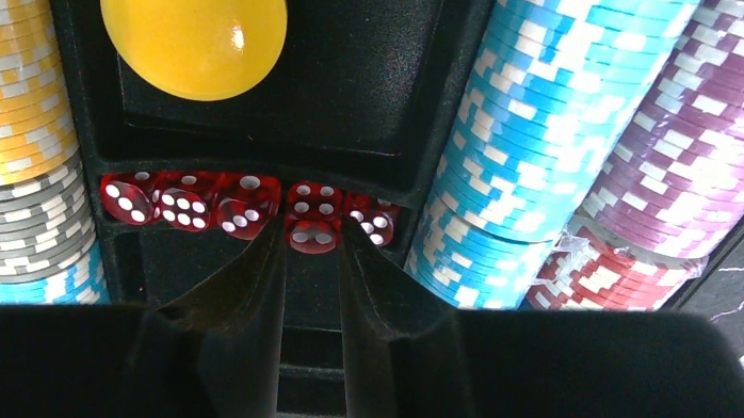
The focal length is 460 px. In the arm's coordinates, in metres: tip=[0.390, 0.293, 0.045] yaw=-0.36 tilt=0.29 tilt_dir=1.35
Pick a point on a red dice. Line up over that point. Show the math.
Red dice: pixel (244, 208)
Where the gripper would land: (294, 221)
Error right in the image: about -0.015 m
Error up in the image: about 0.007 m
Image right, in the arm's axes = (cos(yaw), sin(yaw)) = (cos(-0.36), sin(-0.36)) = (0.936, -0.352)
Image up, in the arm's axes = (-sin(yaw), cos(yaw)) = (0.352, 0.936)
Move = error right * image right + error up * image up = -0.015 * (0.936, -0.352) + 0.007 * (0.352, 0.936) = (-0.012, 0.012) m
Target = tip + move = (0.390, 0.293) + (-0.012, 0.012) = (0.378, 0.305) m
Distance to move = sqrt((-0.012)^2 + 0.012^2) = 0.017 m
Lined up before the move (within 0.02 m)? 0.017 < 0.02, so yes
